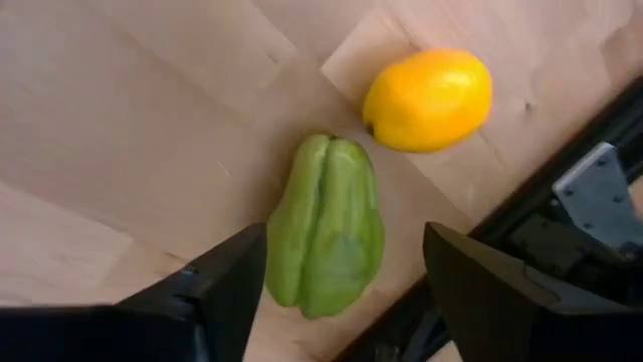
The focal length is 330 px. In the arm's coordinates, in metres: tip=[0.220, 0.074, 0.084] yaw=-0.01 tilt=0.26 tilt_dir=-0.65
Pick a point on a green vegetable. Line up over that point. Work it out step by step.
Green vegetable: pixel (327, 226)
Spot straight below the gripper: (317, 162)
Gap right in the picture ≈ 0.001 m
Gap up in the picture ≈ -0.028 m
Picture right, in the arm's axes = (cos(yaw), sin(yaw)) = (cos(-0.01), sin(-0.01)) = (1.000, -0.010)
Picture up, in the arm's axes = (-sin(yaw), cos(yaw)) = (0.010, 1.000)
Move = gap right × picture right + gap up × picture up = 0.001 × (1.000, -0.010) + (-0.028) × (0.010, 1.000) = (0.001, -0.028) m
Target = tip + move = (0.220, 0.074) + (0.001, -0.028) = (0.221, 0.046) m
Length of the move = √(0.001² + (-0.028)²) = 0.028 m
Lined up already (within 0.02 m)? 0.028 ≥ 0.02, so no
